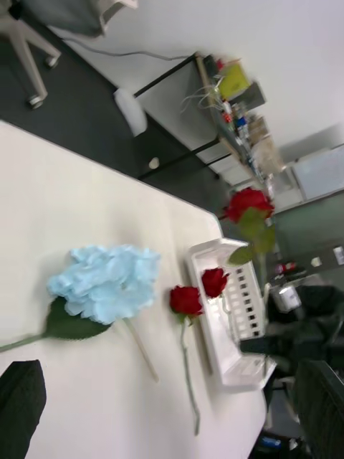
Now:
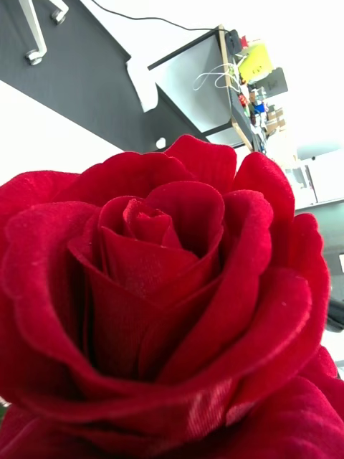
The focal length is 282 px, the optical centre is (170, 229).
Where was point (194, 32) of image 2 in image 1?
[173, 61]
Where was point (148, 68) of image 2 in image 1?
[135, 95]
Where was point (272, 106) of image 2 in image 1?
[252, 117]
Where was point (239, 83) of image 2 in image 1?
[220, 102]
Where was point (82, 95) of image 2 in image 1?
[79, 129]
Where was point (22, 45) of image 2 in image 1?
[23, 92]
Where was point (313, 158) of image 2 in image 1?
[296, 160]
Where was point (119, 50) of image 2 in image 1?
[106, 84]
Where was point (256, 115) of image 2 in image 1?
[239, 128]
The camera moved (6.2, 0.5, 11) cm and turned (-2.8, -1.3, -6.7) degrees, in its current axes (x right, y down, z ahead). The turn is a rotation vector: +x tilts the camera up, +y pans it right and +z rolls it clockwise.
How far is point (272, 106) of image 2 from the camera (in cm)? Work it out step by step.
In image 1: (252, 117)
Lens distortion: small
Corrected for the turn = (252, 117) rotated by (2.8, 1.3, 6.7) degrees = (274, 111)
Shift in y = 111 - 106 = 5 px, too small to triangulate
Depth by eye ≈ 264.7 cm
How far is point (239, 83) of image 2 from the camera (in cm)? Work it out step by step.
In image 1: (220, 102)
Lens distortion: small
Corrected for the turn = (220, 102) rotated by (2.8, 1.3, 6.7) degrees = (244, 92)
Shift in y = 92 - 83 = 9 px, too small to triangulate
Depth by eye ≈ 195.7 cm
